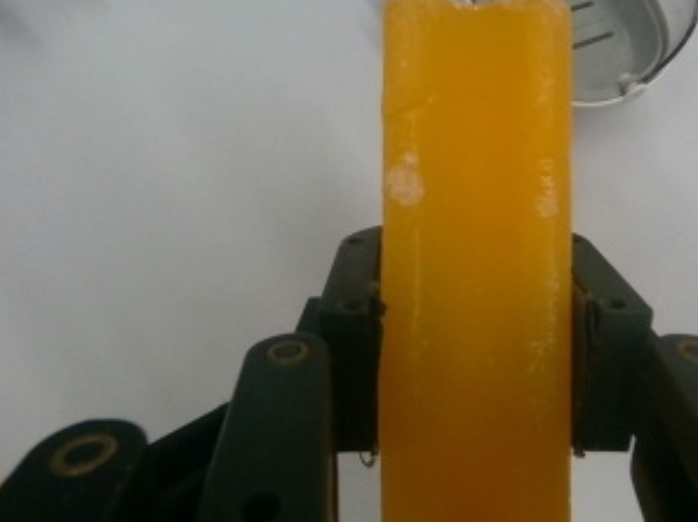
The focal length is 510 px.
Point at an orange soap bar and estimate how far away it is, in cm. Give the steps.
Pixel: (475, 252)
Opposite edges: (381, 256), (569, 256)
Span in the image = 569 − 381 = 188 px
Physical span ≈ 3.0 cm
Distance = focal length × physical span / span in the image = 510 × 3.0 / 188 = 8.1 cm
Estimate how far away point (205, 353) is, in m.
0.215
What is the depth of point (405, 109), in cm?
8.2
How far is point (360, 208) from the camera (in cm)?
22.8
